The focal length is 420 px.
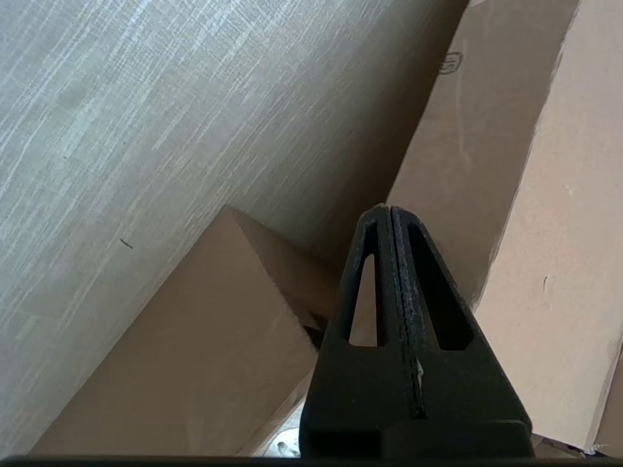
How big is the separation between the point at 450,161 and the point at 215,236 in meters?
0.132

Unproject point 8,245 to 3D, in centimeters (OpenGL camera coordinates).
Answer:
(-13.8, -0.6, -20.6)

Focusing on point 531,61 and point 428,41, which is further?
point 428,41

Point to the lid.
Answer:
(573, 226)

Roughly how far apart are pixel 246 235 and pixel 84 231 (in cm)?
7.9

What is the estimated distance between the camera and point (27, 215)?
0.678ft

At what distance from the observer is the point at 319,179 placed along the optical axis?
0.263 metres

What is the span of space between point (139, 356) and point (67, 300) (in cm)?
4.6

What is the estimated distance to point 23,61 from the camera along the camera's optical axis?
0.187m

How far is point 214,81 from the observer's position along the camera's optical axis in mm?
221

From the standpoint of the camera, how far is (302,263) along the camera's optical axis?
9.28 inches

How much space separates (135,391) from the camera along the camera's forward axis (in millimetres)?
206

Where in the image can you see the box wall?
(196, 337)

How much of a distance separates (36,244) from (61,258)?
0.012 metres

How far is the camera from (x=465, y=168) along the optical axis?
147 mm

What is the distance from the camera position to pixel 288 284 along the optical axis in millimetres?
192

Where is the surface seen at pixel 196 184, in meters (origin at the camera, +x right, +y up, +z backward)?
(-0.060, 0.026, -0.233)
